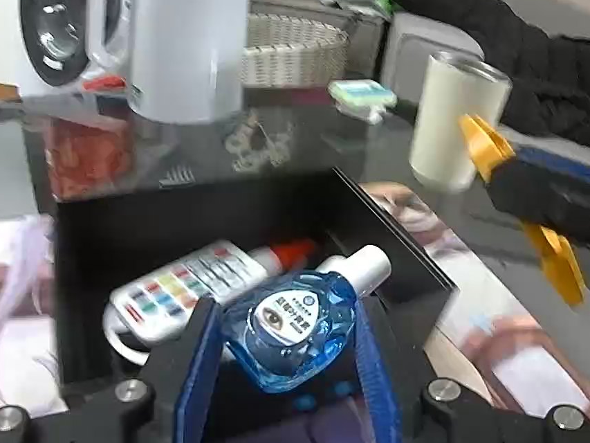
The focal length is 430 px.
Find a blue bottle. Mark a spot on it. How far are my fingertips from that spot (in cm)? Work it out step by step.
Where the fingertips would meet: at (288, 309), depth ≈ 13.1 cm
Blue bottle: at (293, 324), depth ≈ 11.2 cm
Forward = object depth - fingertip depth = 11.2 - 13.1 = -1.9 cm
Right of the fingertips ≈ 0.1 cm
Down from the fingertips ≈ 0.0 cm
Straight-line distance = √(forward² + right² + down²) = √((-1.9)² + 0.1² + 0.0²) = 1.9 cm
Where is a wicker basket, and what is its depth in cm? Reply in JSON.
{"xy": [290, 50], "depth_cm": 90.7}
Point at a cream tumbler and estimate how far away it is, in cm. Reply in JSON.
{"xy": [458, 84], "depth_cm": 35.5}
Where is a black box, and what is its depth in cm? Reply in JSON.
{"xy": [109, 240], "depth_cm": 22.8}
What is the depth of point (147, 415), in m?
0.073
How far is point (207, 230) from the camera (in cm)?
25.6
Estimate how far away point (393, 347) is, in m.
0.097
